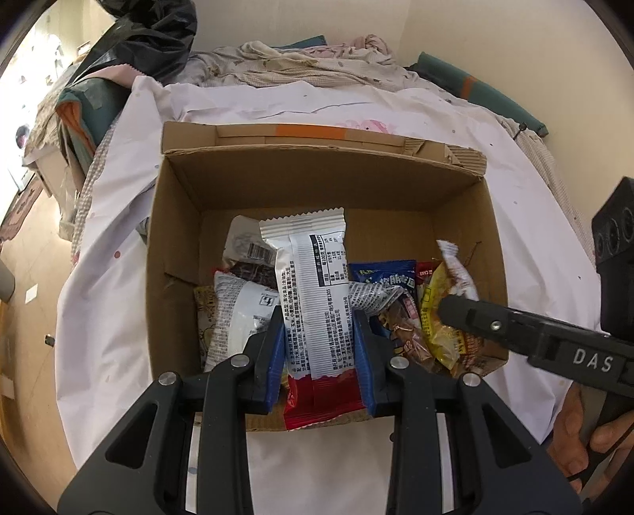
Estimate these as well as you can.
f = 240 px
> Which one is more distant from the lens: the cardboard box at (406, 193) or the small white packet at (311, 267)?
The cardboard box.
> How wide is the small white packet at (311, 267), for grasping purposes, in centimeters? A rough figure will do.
About 3 centimeters.
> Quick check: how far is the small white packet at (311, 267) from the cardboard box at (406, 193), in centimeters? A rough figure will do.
About 17 centimeters.
